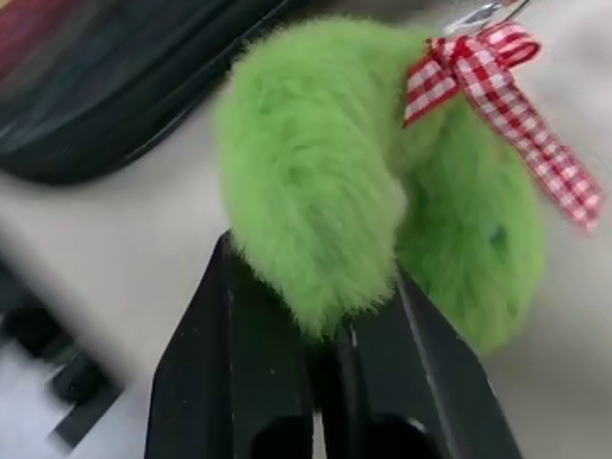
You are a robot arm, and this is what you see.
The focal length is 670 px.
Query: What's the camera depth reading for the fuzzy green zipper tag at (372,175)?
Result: 7.1cm
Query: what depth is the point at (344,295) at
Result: 6.9cm
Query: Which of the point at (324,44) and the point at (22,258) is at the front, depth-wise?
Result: the point at (324,44)
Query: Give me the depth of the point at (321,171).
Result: 6.9cm
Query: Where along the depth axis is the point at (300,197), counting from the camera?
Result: 6.8cm
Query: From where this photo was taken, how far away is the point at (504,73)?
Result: 9.9cm
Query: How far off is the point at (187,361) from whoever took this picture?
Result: 6.7cm
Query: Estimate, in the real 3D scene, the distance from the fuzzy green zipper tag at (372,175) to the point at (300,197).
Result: 0.8cm
